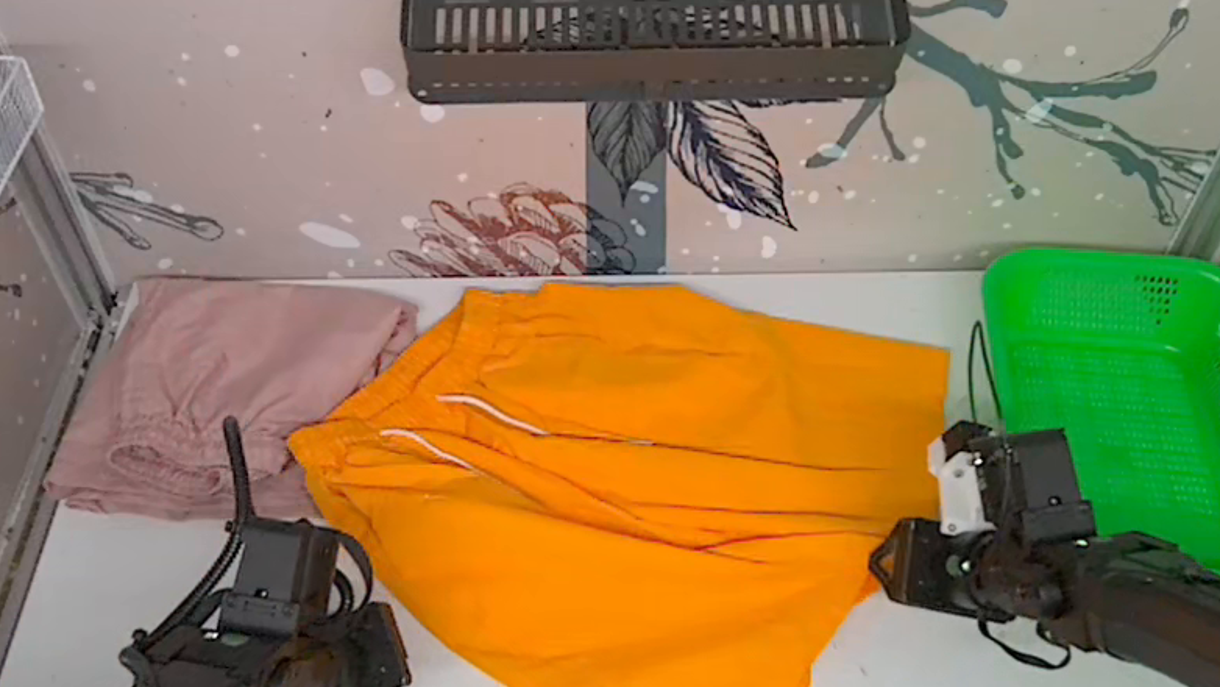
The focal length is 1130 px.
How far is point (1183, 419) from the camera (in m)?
1.105
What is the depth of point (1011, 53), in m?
1.071
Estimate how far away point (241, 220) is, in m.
1.213
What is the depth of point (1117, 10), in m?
1.033
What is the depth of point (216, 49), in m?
1.058
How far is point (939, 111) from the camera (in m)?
1.116
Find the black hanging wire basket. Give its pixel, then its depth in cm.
(545, 17), 107.6 cm
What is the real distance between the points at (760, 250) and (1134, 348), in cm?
39.6
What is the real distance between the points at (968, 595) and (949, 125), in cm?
52.0
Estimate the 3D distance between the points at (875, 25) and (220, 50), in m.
0.592
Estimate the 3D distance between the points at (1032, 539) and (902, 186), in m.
0.546
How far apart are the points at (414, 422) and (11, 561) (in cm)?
40.1
